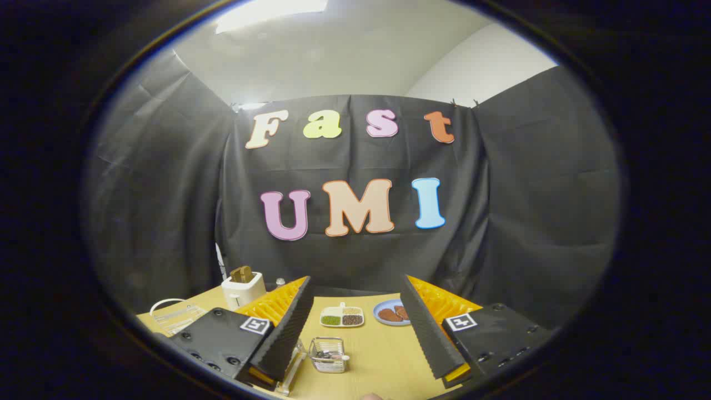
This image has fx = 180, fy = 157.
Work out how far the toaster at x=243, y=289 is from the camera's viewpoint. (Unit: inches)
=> About 18.1 inches
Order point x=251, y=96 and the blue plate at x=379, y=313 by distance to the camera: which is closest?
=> The blue plate at x=379, y=313
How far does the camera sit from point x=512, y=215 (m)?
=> About 0.766 meters
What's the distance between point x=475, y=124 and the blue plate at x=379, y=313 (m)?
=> About 1.564 meters
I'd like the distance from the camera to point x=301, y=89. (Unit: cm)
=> About 203.1 centimeters
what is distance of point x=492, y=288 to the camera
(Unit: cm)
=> About 75.4 centimeters
